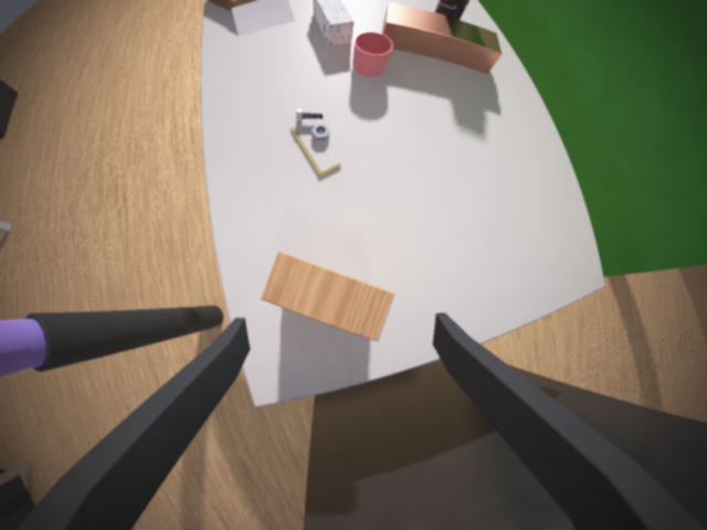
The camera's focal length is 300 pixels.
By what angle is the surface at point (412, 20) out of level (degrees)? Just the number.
1
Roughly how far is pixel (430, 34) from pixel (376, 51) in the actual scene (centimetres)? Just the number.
8
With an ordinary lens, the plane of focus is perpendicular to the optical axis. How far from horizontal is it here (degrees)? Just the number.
8
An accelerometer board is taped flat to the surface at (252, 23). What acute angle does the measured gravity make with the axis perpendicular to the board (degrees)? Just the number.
21
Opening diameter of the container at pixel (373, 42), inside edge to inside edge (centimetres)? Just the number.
5
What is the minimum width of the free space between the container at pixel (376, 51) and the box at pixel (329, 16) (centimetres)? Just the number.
3
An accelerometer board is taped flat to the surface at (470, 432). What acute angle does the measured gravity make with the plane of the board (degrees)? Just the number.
0
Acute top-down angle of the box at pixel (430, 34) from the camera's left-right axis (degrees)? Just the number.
6
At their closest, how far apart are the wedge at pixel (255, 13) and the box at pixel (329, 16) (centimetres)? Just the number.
3
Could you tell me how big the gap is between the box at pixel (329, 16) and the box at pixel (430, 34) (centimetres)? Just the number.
4
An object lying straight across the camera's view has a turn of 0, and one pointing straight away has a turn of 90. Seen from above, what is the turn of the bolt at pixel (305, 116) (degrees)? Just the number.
2
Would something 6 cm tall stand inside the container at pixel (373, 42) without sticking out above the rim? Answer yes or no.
No.
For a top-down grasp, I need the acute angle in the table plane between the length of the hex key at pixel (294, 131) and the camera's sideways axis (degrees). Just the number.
60
